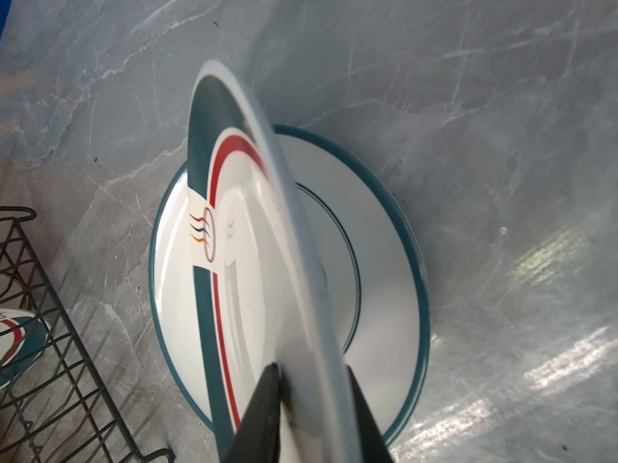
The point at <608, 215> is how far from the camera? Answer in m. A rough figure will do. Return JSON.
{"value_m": 0.11}
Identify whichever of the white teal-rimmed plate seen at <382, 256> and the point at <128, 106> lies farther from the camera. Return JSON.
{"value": "point at <128, 106>"}
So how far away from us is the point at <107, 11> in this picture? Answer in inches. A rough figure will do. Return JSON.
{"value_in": 9}
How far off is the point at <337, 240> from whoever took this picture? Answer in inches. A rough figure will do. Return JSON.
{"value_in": 6}
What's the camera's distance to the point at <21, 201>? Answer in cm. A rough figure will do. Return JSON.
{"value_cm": 33}
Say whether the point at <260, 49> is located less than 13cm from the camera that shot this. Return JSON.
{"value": false}
